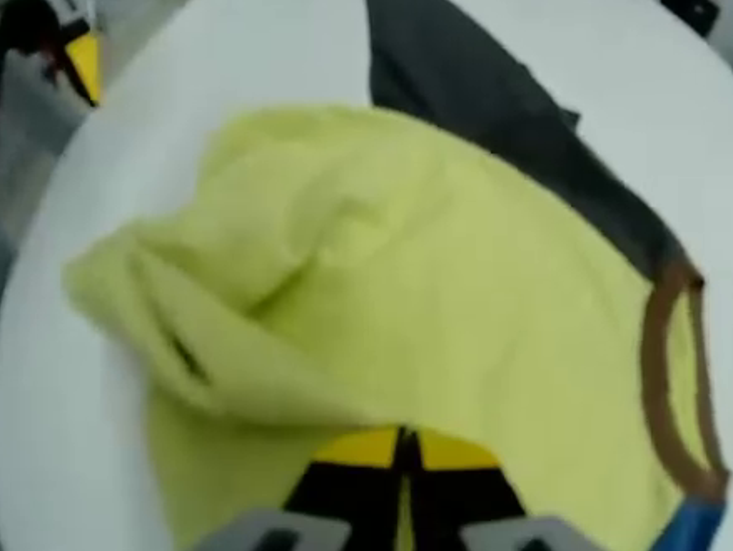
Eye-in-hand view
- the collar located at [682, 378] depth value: 5 inches
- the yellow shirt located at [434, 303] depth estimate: 5 inches
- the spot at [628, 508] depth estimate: 4 inches
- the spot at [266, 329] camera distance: 5 inches
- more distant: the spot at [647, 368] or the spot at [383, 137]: the spot at [383, 137]
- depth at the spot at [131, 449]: 5 inches
